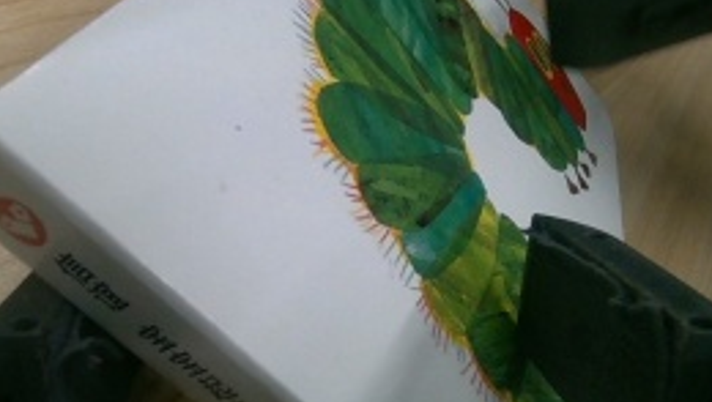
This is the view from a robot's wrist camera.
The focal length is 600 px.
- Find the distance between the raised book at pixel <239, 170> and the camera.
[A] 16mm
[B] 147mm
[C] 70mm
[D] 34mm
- C
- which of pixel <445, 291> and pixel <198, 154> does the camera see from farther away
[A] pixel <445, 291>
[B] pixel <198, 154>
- A
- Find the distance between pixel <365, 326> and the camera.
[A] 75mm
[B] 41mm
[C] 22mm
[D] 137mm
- A
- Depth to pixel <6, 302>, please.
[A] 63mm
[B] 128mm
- A
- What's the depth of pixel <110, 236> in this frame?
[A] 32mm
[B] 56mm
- B
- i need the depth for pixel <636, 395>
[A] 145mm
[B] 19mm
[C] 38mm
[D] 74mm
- D
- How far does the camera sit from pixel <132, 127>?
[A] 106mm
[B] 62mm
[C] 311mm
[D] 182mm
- B
